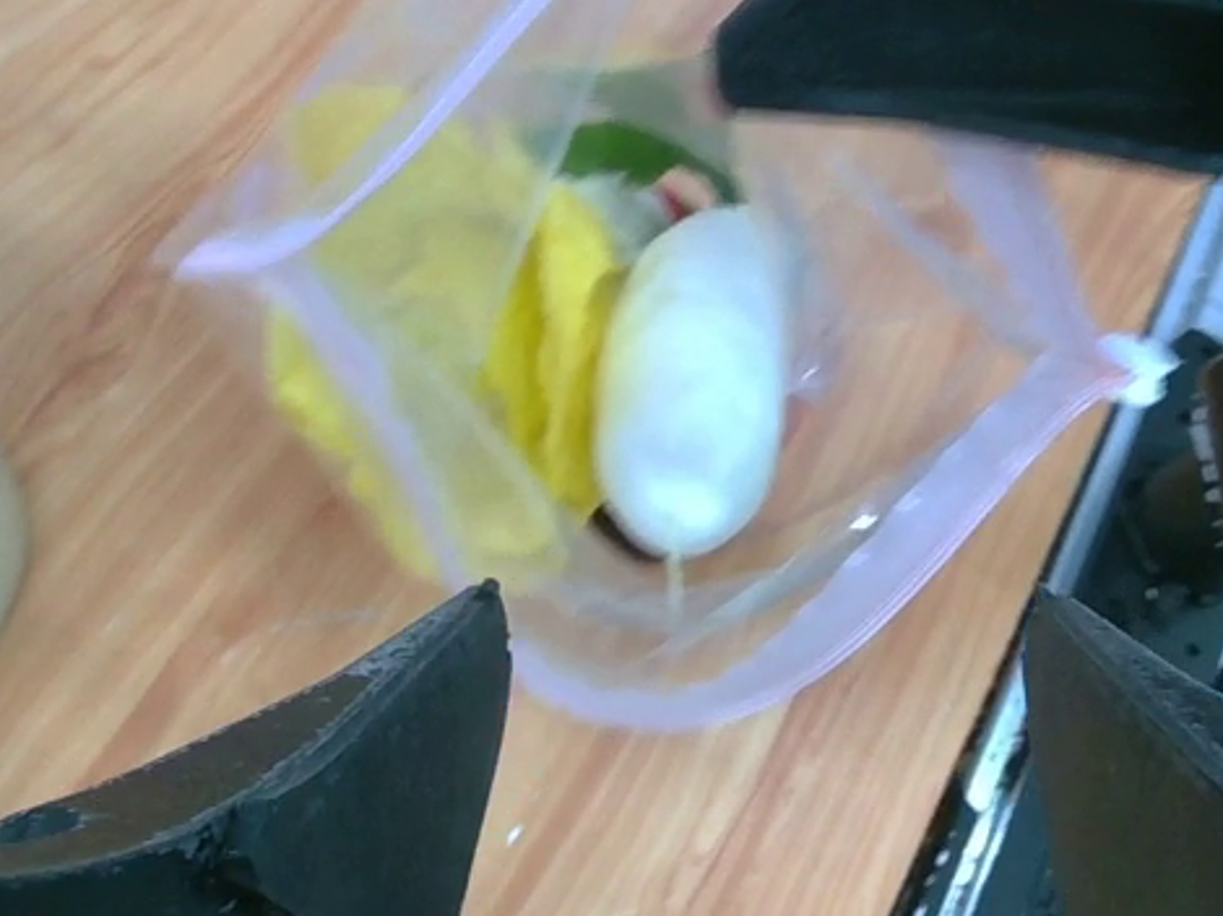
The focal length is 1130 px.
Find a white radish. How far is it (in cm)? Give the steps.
Pixel: (690, 376)
Opposite edges: (599, 382), (787, 382)
Span in the image = 787 - 599 = 188 px
True span ≈ 5.1 cm
Depth = focal length × true span / span in the image = 1130 × 5.1 / 188 = 30.7 cm
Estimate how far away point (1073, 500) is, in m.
0.503
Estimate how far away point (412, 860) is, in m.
0.109
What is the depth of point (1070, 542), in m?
0.492
